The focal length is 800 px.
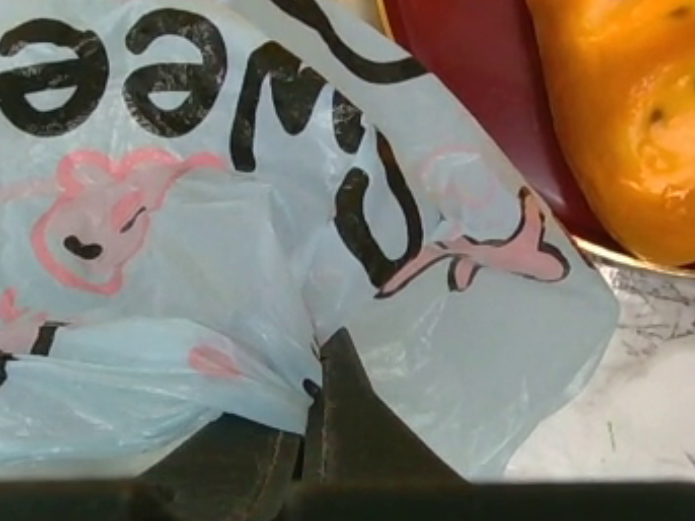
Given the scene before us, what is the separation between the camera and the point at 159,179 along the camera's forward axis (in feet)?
0.429

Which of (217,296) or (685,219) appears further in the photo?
(685,219)

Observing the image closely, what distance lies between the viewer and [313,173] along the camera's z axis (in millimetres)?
138

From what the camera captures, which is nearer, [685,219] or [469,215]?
[469,215]

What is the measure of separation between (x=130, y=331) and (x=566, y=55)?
255 millimetres

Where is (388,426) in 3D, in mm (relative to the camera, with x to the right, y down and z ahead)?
(5, 20, 96)

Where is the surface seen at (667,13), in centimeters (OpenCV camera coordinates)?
(12.2, -9.4, 29.9)

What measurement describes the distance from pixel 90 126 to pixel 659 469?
311 mm

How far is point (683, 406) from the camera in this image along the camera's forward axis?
1.167ft

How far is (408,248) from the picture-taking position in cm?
14.7

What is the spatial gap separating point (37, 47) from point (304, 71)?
0.159ft

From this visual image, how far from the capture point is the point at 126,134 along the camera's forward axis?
0.134 m

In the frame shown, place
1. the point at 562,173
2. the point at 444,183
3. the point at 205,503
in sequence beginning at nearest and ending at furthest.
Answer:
the point at 205,503
the point at 444,183
the point at 562,173

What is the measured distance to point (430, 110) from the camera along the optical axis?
15.9 cm

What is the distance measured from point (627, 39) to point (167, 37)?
0.713ft

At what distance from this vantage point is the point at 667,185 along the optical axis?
303 millimetres

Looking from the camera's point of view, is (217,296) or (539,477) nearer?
(217,296)

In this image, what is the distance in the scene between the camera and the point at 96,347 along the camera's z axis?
0.112 metres

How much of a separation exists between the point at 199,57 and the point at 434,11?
238 mm

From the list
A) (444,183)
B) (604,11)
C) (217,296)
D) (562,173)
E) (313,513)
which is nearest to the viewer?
(313,513)

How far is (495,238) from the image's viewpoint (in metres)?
0.162

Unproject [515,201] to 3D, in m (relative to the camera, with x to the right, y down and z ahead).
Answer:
(0.035, -0.012, 0.164)

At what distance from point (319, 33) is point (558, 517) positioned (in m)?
0.135
